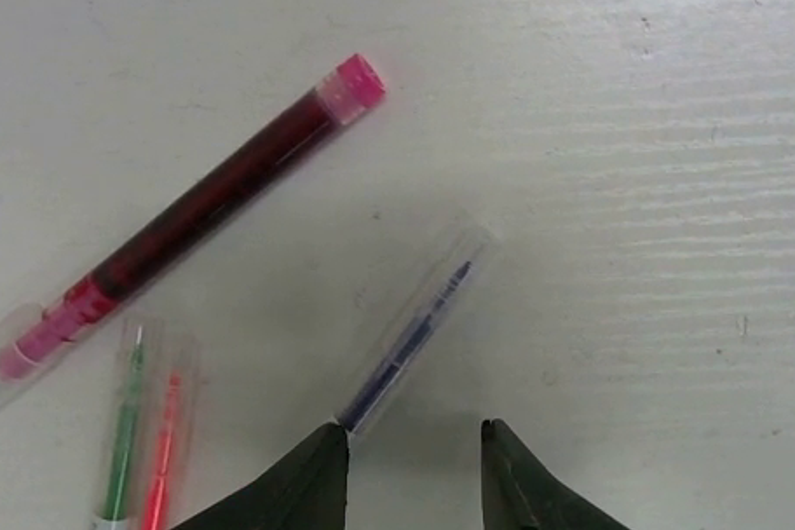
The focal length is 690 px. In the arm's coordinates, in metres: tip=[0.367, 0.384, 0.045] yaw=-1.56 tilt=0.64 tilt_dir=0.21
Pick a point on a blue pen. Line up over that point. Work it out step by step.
Blue pen: pixel (407, 333)
Going straight down, the gripper lands at: (421, 419)
Error right in the image ≈ -0.003 m
Error up in the image ≈ 0.020 m
Image right, in the arm's axes = (cos(yaw), sin(yaw)) = (cos(-1.56), sin(-1.56)) = (0.011, -1.000)
Image up, in the arm's axes = (-sin(yaw), cos(yaw)) = (1.000, 0.011)
Move = error right × image right + error up × image up = -0.003 × (0.011, -1.000) + 0.020 × (1.000, 0.011) = (0.020, 0.003) m
New position = tip + move = (0.367, 0.384) + (0.020, 0.003) = (0.387, 0.387) m
Distance to move = √(0.020² + 0.003²) = 0.02022 m
Lined up to begin with (within 0.02 m)? 0.02022 ≥ 0.02, so no
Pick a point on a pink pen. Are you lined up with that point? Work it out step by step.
Pink pen: pixel (182, 218)
Going straight down, the gripper lands at: (421, 419)
Error right in the image ≈ -0.048 m
Error up in the image ≈ 0.047 m
Image right, in the arm's axes = (cos(yaw), sin(yaw)) = (cos(-1.56), sin(-1.56)) = (0.011, -1.000)
Image up, in the arm's axes = (-sin(yaw), cos(yaw)) = (1.000, 0.011)
Move = error right × image right + error up × image up = -0.048 × (0.011, -1.000) + 0.047 × (1.000, 0.011) = (0.046, 0.049) m
New position = tip + move = (0.367, 0.384) + (0.046, 0.049) = (0.413, 0.433) m
Distance to move = √(0.046² + 0.049²) = 0.067 m
Lined up (within 0.02 m)? 0.067 ≥ 0.02, so no
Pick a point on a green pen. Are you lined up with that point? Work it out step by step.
Green pen: pixel (128, 421)
Going straight down, the gripper lands at: (421, 419)
Error right in the image ≈ -0.072 m
Error up in the image ≈ -0.002 m
Image right, in the arm's axes = (cos(yaw), sin(yaw)) = (cos(-1.56), sin(-1.56)) = (0.011, -1.000)
Image up, in the arm's axes = (-sin(yaw), cos(yaw)) = (1.000, 0.011)
Move = error right × image right + error up × image up = -0.072 × (0.011, -1.000) + (-0.002) × (1.000, 0.011) = (-0.003, 0.072) m
New position = tip + move = (0.367, 0.384) + (-0.003, 0.072) = (0.364, 0.456) m
Distance to move = √((-0.003)² + 0.072²) = 0.072 m
Lined up (within 0.02 m)? 0.072 ≥ 0.02, so no
